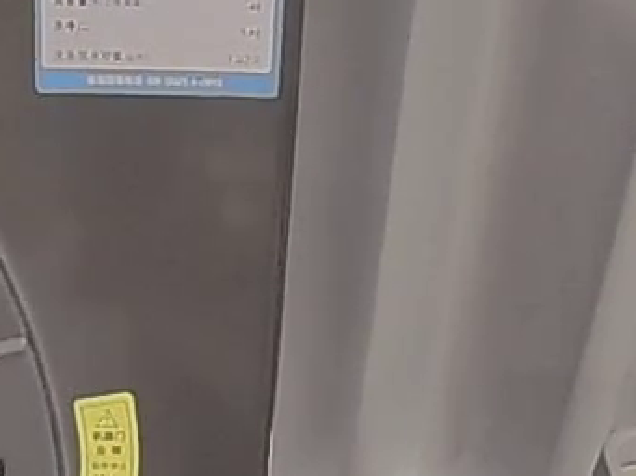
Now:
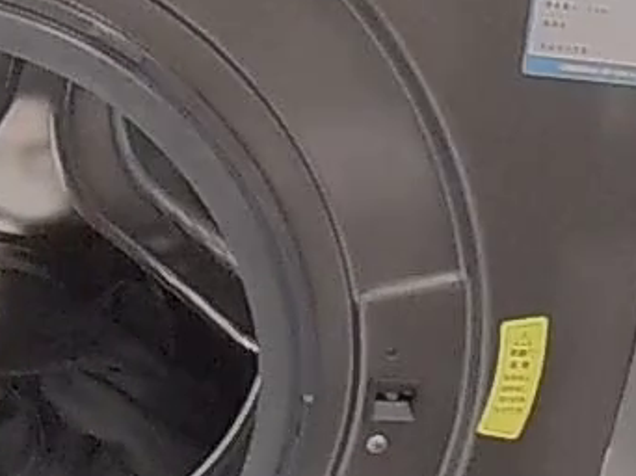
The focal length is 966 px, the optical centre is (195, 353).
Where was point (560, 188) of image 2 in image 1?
[112, 234]
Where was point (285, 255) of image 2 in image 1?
out of view
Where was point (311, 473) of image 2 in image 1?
out of view
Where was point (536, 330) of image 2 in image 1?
[119, 408]
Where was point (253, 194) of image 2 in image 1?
out of view
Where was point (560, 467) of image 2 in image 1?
out of view
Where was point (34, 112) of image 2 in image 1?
out of view
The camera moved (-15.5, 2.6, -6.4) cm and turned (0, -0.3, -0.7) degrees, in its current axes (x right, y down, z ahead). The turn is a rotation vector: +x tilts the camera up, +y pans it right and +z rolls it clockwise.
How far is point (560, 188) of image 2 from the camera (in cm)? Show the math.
In image 1: (112, 234)
Lens distortion: too large to triangulate
Depth ≈ 34.2 cm
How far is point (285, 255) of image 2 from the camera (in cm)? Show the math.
In image 1: out of view, so can't triangulate
Depth ≈ 35.9 cm
